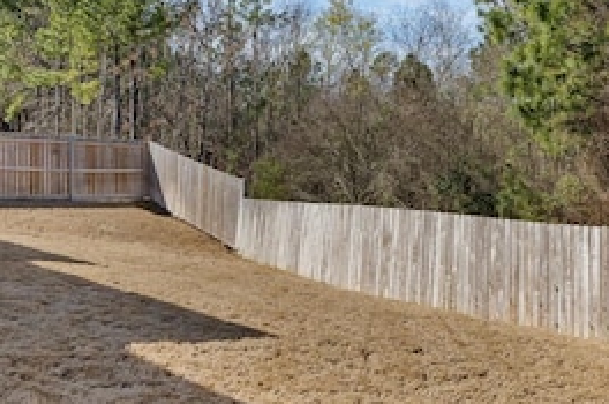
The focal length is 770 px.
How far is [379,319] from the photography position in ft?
29.2

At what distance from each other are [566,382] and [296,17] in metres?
20.2

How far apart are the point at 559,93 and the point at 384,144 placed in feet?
22.6

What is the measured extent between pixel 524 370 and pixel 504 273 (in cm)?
291

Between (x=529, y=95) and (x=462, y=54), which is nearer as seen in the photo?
(x=529, y=95)

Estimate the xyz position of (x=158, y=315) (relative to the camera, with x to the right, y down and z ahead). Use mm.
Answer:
(-1397, 1083, 7988)

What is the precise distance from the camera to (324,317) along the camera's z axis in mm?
8738

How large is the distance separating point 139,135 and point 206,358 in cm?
2182

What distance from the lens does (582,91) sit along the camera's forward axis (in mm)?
10894

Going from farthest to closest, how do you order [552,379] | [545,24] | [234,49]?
[234,49] > [545,24] > [552,379]

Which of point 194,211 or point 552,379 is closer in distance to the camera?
point 552,379

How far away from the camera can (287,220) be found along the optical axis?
1447 centimetres

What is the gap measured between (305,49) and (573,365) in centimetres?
1836

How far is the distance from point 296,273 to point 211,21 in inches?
549

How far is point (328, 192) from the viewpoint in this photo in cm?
1873

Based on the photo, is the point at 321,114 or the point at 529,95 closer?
the point at 529,95

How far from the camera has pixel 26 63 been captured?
105ft

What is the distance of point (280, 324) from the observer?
8070 millimetres

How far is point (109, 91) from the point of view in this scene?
29179 mm

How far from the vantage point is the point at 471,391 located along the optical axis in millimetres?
6167

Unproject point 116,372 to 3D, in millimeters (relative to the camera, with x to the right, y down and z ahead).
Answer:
(-1348, 1233, 6065)

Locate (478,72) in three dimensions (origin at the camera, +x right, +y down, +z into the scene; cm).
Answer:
(402, -297, 1718)

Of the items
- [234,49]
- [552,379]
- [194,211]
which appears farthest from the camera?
[234,49]
